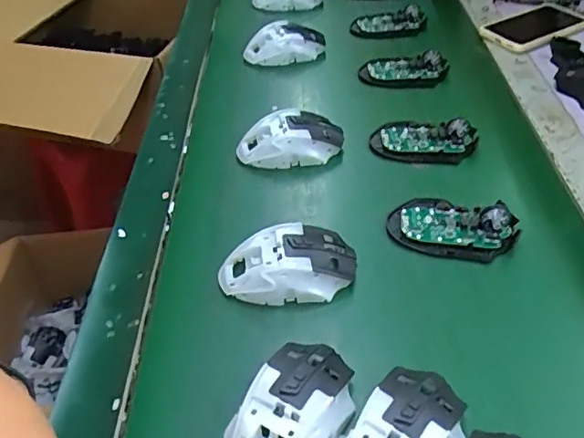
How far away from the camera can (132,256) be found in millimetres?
501

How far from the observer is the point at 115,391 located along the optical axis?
1.307 ft

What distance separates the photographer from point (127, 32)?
1248 millimetres

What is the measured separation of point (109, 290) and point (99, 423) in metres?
0.125

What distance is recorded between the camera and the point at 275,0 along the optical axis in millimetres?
890

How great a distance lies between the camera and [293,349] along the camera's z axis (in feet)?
1.320

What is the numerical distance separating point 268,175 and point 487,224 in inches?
8.87

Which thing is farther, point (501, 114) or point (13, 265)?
point (13, 265)

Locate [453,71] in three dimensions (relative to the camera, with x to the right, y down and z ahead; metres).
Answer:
(0.217, -0.197, 0.728)

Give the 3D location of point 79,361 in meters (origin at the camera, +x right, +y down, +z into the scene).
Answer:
(-0.160, 0.108, 0.410)

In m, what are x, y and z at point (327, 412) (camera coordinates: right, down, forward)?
(0.023, 0.128, 0.358)

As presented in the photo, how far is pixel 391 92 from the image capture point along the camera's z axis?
2.322 feet

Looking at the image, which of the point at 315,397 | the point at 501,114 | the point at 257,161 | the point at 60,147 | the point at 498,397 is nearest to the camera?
the point at 315,397

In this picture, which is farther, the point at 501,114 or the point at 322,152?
the point at 501,114

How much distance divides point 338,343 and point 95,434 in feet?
0.614

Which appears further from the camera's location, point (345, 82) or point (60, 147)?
point (60, 147)

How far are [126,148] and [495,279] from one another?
81.5 centimetres

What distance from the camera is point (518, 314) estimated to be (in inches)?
18.24

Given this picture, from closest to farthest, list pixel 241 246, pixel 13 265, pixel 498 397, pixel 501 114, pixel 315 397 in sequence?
1. pixel 315 397
2. pixel 498 397
3. pixel 241 246
4. pixel 501 114
5. pixel 13 265

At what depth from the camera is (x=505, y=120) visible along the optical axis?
646mm

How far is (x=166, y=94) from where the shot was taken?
0.699m

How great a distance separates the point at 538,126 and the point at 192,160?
1.330 ft

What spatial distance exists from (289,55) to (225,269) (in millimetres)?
386
